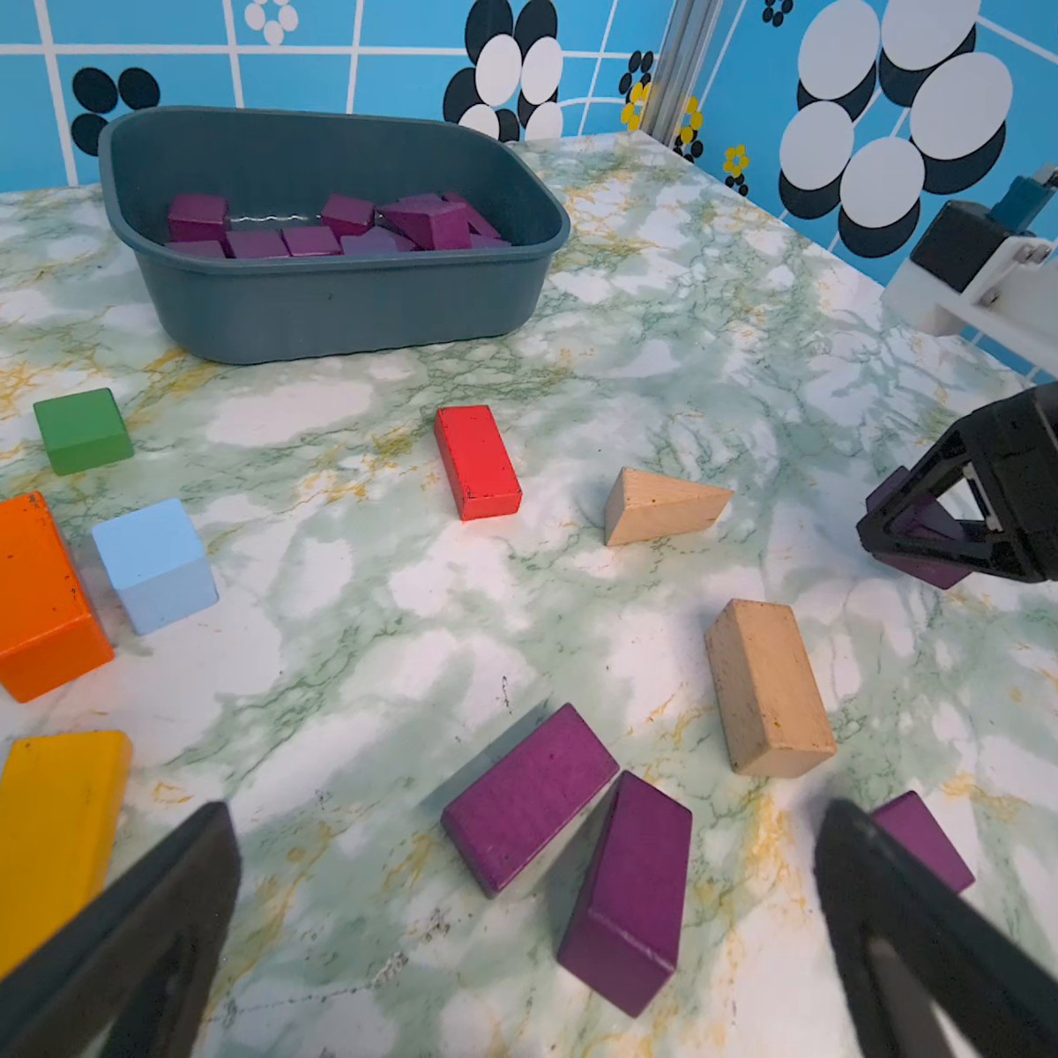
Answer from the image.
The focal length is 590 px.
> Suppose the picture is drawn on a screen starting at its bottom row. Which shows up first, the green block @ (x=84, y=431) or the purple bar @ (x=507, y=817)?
The purple bar
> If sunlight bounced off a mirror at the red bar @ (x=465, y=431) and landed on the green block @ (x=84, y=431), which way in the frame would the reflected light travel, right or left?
Left
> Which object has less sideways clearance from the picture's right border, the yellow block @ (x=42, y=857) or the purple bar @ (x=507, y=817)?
The purple bar
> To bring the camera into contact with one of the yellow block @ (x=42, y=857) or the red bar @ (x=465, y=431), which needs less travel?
The yellow block
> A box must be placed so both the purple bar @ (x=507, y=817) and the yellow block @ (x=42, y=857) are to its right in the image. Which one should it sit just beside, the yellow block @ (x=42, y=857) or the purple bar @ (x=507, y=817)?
The yellow block
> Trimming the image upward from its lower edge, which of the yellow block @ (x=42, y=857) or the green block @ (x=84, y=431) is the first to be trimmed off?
The yellow block
